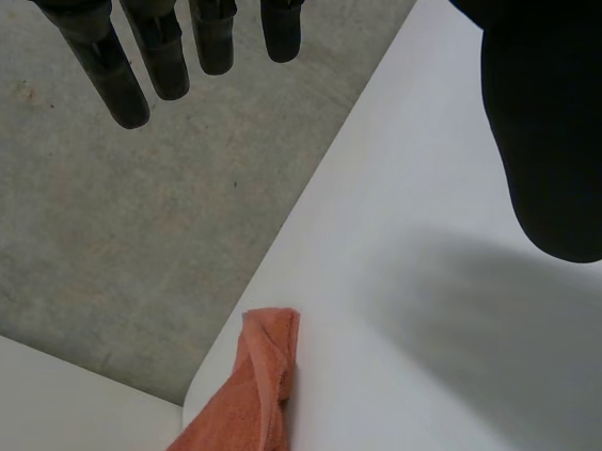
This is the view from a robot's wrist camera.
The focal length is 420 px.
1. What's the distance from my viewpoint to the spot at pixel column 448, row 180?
33.6 cm
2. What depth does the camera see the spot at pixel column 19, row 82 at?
55.2 cm
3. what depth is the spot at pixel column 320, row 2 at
64.6 cm
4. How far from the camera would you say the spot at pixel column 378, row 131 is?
52.4 cm
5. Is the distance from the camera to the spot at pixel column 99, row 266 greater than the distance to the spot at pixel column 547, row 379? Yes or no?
Yes
